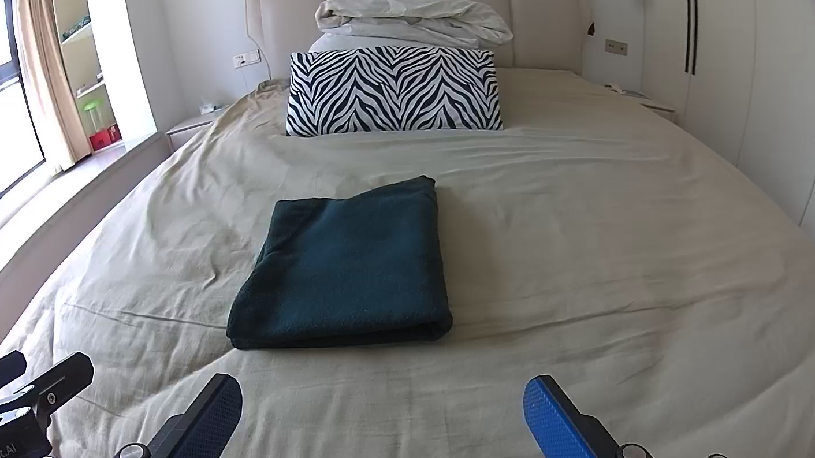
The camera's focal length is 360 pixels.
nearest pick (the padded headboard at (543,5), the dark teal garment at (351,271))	the dark teal garment
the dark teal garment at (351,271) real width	23 centimeters
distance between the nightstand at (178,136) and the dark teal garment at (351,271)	201 centimeters
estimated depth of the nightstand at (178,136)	179 centimeters
